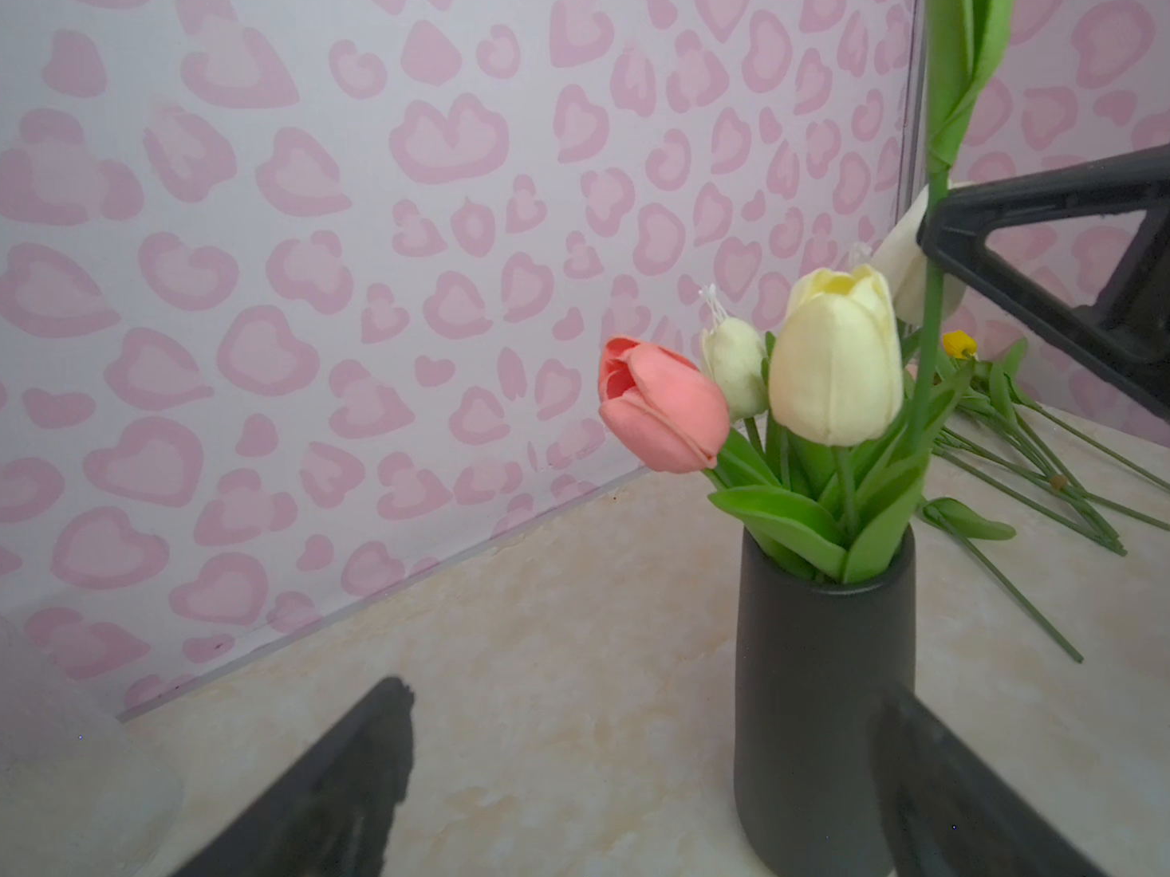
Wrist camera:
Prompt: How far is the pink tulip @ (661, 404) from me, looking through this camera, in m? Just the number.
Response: 0.145

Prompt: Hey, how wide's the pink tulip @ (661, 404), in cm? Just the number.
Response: 4.1

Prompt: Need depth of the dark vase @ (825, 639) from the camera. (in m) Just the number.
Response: 0.215

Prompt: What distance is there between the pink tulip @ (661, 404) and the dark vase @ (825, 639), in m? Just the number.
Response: 0.133

